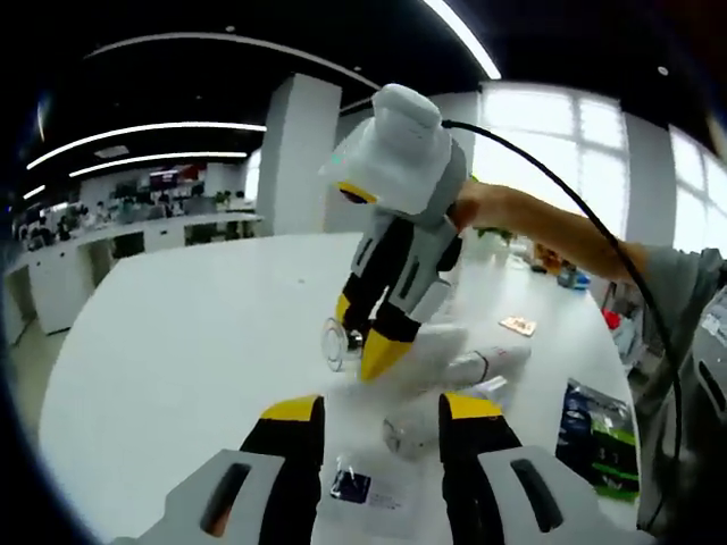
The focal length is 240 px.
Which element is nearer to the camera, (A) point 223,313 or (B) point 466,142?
(A) point 223,313

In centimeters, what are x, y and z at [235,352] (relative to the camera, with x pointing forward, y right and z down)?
(22.7, -15.5, 7.3)

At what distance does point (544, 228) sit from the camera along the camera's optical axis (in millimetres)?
178

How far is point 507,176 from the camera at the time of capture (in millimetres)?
2014

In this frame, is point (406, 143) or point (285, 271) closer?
point (406, 143)

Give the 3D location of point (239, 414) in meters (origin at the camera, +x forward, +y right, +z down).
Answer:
(0.152, -0.110, 0.104)

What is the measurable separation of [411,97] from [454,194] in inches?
2.52

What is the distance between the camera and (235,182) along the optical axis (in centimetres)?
449.4

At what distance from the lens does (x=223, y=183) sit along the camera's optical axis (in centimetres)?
428.2

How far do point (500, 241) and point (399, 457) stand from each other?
1020 millimetres

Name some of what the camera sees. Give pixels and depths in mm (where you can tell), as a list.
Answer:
- clear little bottle [411, 432]
- dark green bag [599, 435]
- round table [170, 341]
- dark blue square [364, 491]: 111 mm

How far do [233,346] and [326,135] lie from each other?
305.0 cm

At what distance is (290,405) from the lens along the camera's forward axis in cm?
8.7

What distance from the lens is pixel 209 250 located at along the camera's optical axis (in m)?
0.644

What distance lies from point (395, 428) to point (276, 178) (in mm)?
2780

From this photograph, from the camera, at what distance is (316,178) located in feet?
8.764

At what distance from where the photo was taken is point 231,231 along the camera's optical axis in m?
3.005

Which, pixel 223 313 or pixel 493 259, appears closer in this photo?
pixel 223 313
